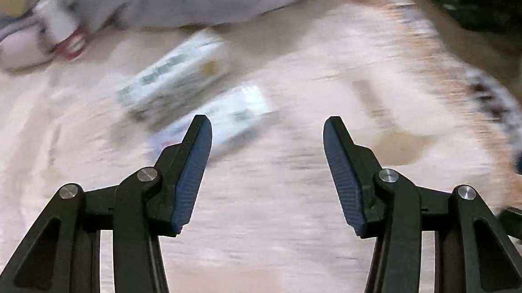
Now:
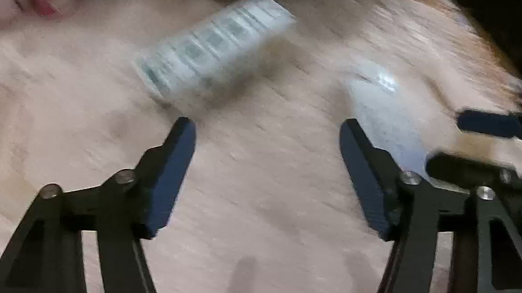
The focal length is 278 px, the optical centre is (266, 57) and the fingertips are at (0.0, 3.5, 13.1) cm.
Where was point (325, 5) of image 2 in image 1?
[271, 24]
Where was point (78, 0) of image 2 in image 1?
[86, 42]
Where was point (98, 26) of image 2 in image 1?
[103, 60]
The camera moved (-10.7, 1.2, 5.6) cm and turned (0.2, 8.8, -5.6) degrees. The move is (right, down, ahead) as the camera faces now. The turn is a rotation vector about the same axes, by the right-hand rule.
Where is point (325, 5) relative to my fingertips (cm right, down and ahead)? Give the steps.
Same point in image 1: (271, 24)
Lens distortion: small
Without the rotation = (271, 24) rotated by (-0.2, -8.8, 5.6) degrees = (231, 23)
Disparity in x = 231 − 325 = -94 px
Pixels from centre = 231 − 266 = -35 px
Depth = (focal length × move right − pixels from centre × move ahead) / disparity = (278 × (-10.7) − (-35) × 5.6) / (-94) = (-2974.6 − (-196)) / (-94) = -2778.6 / (-94) = 29.6 cm
Right of the camera ≈ 6.4 cm
Down from the camera ≈ -5.7 cm
From the fingertips = (right, down, depth) − fingertips = (6.4, -5.7, 29.6) − (0.0, 3.5, 13.1) = (6.4, -9.2, 16.5) cm
Is that point where the fingertips would close? no
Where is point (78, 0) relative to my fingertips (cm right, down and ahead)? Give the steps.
Same point in image 1: (86, 42)
Lens distortion: too large to triangulate
Estimated depth ≈ 25.7 cm
Right of the camera ≈ -21.3 cm
Down from the camera ≈ -6.5 cm
From the fingertips = (right, down, depth) − fingertips = (-21.3, -6.5, 25.7) − (0.0, 3.5, 13.1) = (-21.3, -10.0, 12.6) cm
Is that point where the fingertips would close? no
